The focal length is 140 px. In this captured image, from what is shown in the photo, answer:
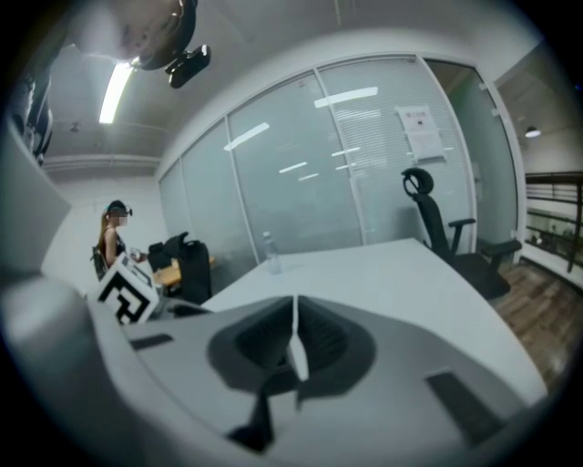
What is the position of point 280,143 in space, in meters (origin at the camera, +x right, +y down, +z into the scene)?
(-0.146, -0.788, 1.118)

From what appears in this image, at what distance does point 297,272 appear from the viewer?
0.68 metres

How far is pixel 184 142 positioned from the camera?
1573 millimetres

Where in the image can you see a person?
(111, 242)

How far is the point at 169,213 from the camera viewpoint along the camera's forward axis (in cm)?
201.2

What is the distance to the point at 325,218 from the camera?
1.13 m

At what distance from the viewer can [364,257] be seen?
0.64 m

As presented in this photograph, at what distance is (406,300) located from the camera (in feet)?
0.97

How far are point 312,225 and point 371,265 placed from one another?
2.237 feet

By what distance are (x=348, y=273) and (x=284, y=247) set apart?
83.3 cm

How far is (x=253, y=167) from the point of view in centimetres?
125.3

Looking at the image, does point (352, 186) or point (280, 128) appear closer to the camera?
point (352, 186)

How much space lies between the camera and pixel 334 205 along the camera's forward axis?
3.542ft

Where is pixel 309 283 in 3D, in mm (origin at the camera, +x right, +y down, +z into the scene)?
(55, 224, 552)

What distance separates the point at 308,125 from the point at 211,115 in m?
1.41

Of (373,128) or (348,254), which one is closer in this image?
(348,254)

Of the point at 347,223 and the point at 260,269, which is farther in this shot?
the point at 347,223

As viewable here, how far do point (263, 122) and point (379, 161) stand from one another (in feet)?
3.68
